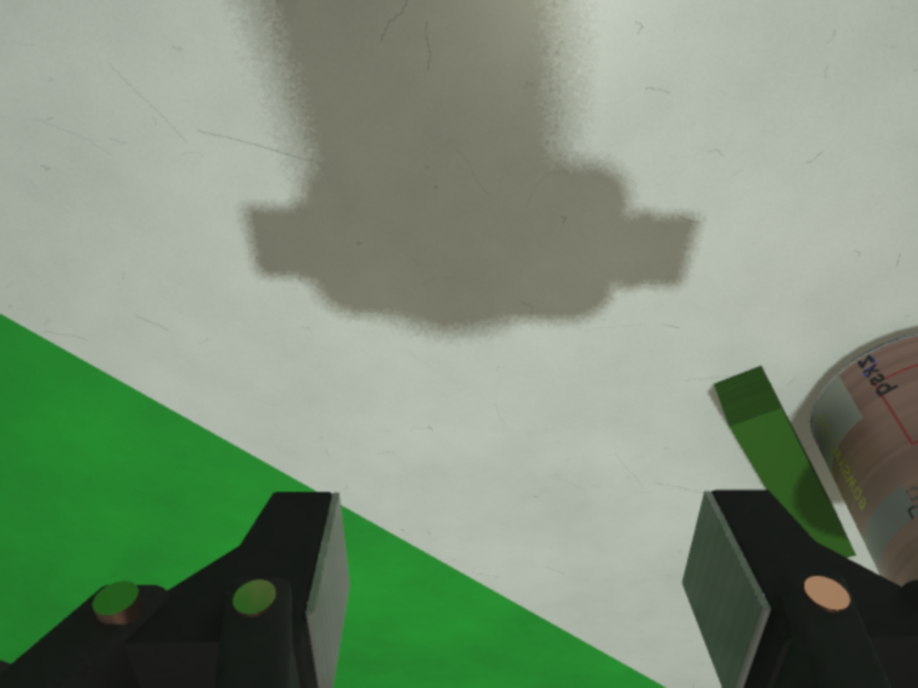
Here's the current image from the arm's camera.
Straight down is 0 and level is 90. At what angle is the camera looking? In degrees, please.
40
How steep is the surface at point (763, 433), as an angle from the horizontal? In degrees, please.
0
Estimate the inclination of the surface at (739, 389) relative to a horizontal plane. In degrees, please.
90
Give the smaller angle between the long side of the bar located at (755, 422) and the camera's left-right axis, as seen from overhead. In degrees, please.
56
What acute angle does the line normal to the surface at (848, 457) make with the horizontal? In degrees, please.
0
